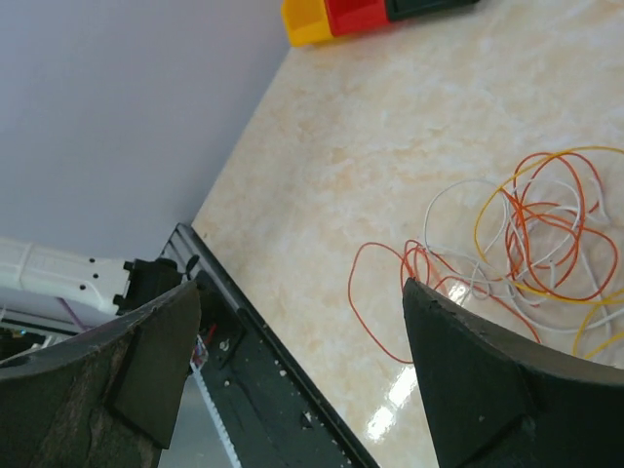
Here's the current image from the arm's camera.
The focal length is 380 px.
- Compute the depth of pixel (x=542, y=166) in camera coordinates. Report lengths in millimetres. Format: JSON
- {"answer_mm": 320}
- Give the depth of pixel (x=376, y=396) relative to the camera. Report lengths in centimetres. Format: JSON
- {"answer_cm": 35.5}
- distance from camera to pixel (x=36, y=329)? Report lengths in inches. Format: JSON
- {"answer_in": 28.8}
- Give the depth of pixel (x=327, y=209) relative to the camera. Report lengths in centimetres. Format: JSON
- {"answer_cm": 50.2}
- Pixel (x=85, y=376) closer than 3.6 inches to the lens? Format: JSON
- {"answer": true}
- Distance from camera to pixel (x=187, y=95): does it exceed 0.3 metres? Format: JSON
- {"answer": true}
